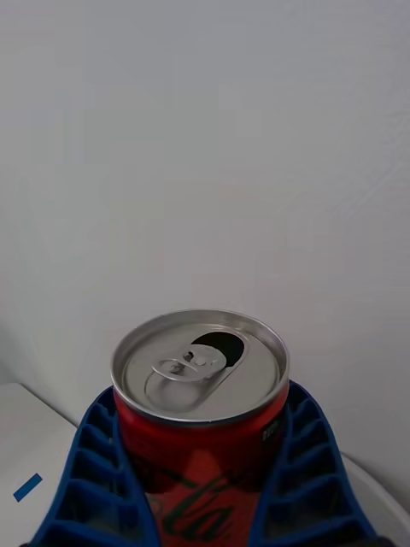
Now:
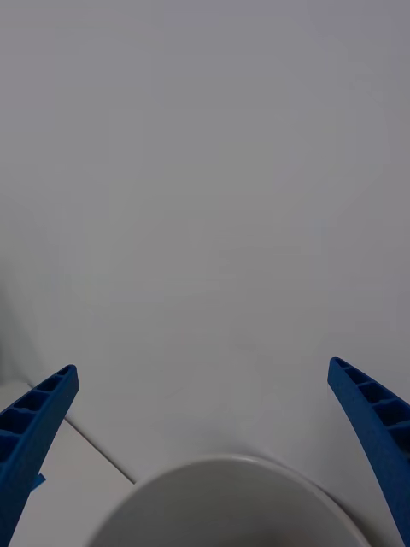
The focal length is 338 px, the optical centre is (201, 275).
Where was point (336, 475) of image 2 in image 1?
[351, 430]
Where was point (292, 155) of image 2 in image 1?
[247, 7]
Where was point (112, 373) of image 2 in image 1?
[93, 353]
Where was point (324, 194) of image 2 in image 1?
[294, 52]
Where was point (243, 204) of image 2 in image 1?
[196, 101]
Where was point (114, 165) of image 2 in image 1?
[47, 96]
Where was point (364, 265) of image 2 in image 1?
[359, 141]
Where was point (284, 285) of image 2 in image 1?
[261, 197]
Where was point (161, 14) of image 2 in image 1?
out of view
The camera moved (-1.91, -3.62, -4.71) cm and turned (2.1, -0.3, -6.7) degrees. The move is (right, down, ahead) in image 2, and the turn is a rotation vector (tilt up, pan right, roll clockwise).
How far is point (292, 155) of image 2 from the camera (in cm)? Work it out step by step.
In image 1: (247, 7)
Lens distortion: too large to triangulate
Estimated depth ~ 19.0 cm
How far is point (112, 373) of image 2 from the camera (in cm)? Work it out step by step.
In image 1: (93, 353)
Lens distortion: small
Without the rotation = (93, 353) rotated by (-2.1, 0.3, 6.7) degrees = (85, 353)
Parallax in x = 85 - 112 = -27 px
Pixels from centre = 85 - 201 = -116 px
Depth = (focal length * move right - pixels from centre * move ahead) / parallax = (338 * (-1.91) - (-116) * (-4.71)) / (-27) = (-645.58 - 546.36) / (-27) = -1191.94 / (-27) = 44.1 cm
